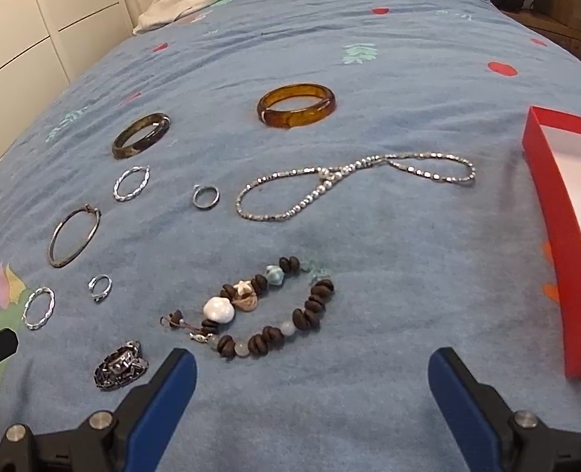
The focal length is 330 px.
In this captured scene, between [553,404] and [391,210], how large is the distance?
0.478 feet

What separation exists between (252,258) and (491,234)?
0.477 ft

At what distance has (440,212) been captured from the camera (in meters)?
0.19

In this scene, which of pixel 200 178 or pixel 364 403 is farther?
pixel 200 178

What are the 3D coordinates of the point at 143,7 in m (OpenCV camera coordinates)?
(-0.888, -1.371, 1.490)

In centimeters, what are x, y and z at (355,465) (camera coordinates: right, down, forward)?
(2.6, 9.7, 11.5)

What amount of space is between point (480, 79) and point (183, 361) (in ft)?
1.36

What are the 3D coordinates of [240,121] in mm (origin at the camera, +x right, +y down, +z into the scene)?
(-49, -112, 311)

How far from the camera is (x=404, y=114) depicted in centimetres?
27.5

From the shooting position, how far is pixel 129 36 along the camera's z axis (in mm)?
1543

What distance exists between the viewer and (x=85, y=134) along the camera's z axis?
410 mm

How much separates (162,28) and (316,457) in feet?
4.23

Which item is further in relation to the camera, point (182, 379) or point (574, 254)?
point (574, 254)

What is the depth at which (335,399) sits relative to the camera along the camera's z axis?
0.14 m

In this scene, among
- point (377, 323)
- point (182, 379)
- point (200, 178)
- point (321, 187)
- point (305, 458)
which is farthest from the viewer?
point (200, 178)

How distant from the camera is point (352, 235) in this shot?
0.19 m

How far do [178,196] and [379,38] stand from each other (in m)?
0.42

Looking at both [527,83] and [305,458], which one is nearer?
[305,458]

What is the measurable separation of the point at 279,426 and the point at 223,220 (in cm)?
13.8

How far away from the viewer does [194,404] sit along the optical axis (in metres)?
0.15

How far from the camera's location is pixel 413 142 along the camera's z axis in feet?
0.80

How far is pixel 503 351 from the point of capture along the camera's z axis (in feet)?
0.42

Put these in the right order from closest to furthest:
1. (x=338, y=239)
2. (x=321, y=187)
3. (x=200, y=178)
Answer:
(x=338, y=239), (x=321, y=187), (x=200, y=178)
